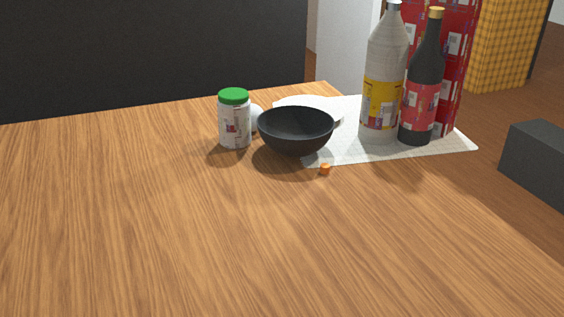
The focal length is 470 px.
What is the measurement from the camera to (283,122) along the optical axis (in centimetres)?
108.9

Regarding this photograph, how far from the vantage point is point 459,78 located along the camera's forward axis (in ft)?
3.415

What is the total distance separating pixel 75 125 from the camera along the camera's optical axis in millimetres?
1135

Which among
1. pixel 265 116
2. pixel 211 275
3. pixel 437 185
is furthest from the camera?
pixel 265 116

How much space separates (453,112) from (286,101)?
41.9 centimetres

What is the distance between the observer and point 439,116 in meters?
1.088

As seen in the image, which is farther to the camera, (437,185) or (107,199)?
(437,185)

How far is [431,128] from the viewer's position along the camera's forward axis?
1.056 meters

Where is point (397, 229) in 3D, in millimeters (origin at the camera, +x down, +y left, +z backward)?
(124, -202, -813)

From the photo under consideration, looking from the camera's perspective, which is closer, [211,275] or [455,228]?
[211,275]

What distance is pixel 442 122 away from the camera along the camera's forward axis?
1089 mm

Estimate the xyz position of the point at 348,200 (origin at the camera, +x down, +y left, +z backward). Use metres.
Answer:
(0.081, -0.126, -0.883)

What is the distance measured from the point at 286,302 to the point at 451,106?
0.643 meters

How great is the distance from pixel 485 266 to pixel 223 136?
0.581m

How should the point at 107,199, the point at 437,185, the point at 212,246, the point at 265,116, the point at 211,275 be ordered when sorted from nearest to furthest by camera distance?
1. the point at 211,275
2. the point at 212,246
3. the point at 107,199
4. the point at 437,185
5. the point at 265,116

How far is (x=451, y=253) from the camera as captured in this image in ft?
2.497

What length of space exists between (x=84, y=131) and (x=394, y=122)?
2.389 ft

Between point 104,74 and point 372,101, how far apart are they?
77.9cm

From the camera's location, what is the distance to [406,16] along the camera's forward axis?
1048mm

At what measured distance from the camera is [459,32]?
38.67 inches

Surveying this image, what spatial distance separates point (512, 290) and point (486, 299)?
48 millimetres

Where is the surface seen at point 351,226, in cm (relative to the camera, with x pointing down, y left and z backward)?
(11.9, -12.2, -81.9)

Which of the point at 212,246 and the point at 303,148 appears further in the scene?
the point at 303,148
